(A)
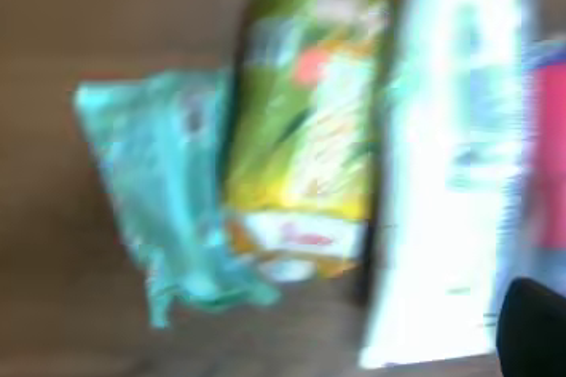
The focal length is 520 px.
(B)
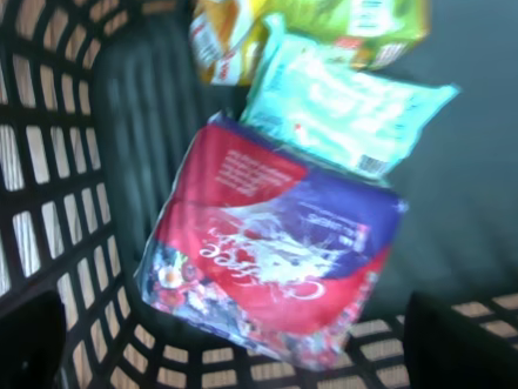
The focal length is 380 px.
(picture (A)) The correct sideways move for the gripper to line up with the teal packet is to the left.
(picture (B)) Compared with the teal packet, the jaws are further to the left in the image.
